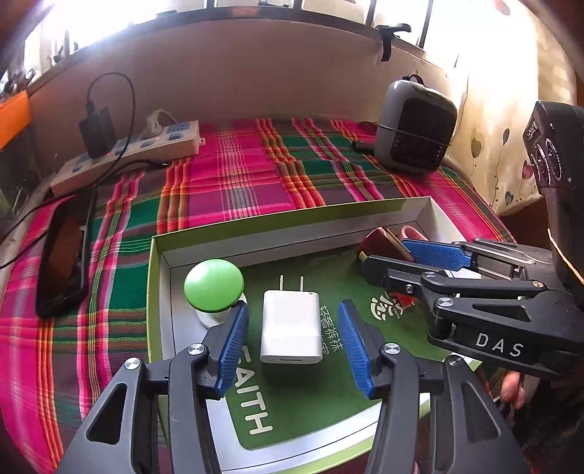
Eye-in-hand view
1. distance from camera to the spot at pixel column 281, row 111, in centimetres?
35.4
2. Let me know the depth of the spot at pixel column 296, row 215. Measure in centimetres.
15.4
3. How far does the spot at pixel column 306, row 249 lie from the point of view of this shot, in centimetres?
17.2
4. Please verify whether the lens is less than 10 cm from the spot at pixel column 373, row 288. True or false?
false
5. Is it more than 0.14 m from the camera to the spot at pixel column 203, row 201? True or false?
true
